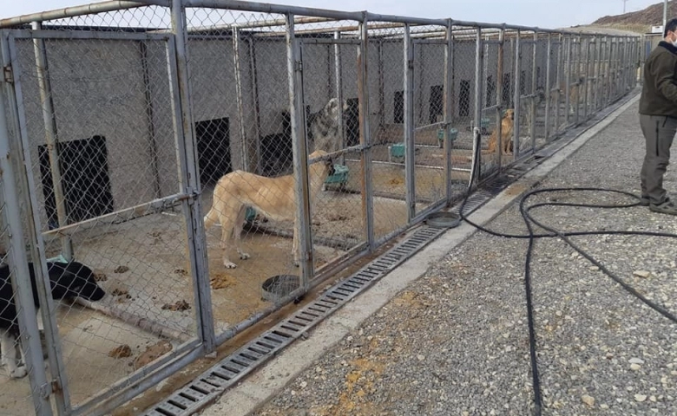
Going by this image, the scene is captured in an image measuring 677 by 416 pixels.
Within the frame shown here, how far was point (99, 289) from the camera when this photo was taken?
13.6 ft

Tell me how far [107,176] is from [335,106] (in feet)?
11.6

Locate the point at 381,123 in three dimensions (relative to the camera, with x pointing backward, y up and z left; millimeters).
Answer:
(-10203, 1635, -830)

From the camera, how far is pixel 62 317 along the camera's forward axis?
4395 millimetres

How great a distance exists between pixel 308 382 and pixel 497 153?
6.40m

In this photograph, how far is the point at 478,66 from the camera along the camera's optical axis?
7.21 m

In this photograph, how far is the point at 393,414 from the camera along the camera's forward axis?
9.46 ft

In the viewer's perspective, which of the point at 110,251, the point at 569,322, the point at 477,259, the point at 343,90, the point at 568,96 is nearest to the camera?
the point at 569,322

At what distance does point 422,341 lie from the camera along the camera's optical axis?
3.60m

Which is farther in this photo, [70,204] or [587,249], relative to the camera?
[70,204]

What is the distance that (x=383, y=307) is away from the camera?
4.15 m

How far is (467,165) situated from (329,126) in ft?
9.29

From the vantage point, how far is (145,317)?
4281mm

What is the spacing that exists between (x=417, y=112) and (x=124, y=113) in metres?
7.94

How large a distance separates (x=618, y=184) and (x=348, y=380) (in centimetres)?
610

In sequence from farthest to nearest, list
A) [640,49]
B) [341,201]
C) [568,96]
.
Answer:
[640,49] → [568,96] → [341,201]

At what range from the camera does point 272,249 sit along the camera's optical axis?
616cm

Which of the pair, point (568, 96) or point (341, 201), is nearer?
point (341, 201)

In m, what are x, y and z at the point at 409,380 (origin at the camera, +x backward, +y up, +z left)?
(-3.17, -1.04, -0.42)

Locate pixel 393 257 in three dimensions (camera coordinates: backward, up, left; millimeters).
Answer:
(-5215, -493, -544)

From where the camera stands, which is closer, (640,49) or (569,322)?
(569,322)

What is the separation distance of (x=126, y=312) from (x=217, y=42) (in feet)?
15.6

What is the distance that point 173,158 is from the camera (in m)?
7.43
